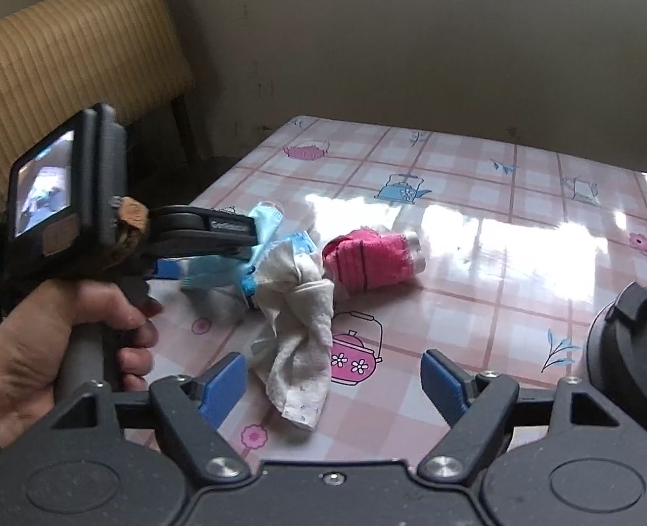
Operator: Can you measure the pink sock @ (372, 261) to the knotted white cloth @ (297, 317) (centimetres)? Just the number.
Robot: 7.8
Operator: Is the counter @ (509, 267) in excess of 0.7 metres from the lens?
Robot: No
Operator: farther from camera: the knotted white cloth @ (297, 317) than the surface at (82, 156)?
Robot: Yes
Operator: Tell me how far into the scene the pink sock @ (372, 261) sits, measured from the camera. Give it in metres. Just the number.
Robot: 0.302
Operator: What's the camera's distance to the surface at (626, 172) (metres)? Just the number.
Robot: 0.412
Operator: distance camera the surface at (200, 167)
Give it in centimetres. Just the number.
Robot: 133.0
